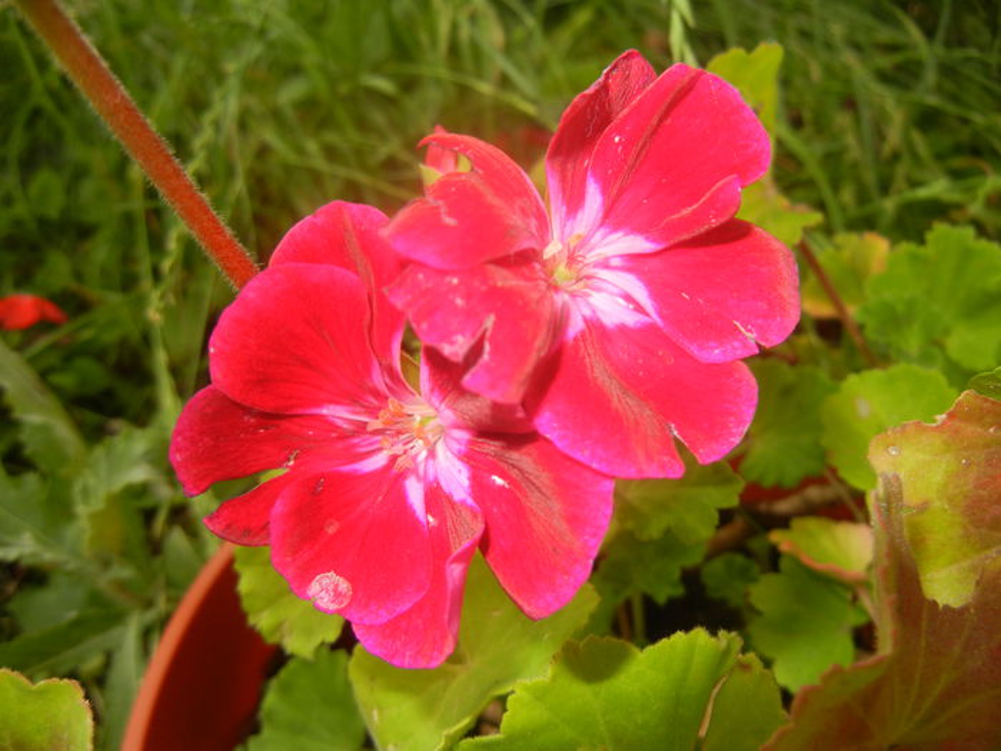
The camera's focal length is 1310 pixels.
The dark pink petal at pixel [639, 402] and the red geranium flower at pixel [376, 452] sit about 32 mm from each other.
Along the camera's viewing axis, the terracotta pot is 208 mm out.
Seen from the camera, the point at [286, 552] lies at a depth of 139 mm.
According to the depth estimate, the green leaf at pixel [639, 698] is 149 mm from the camera.
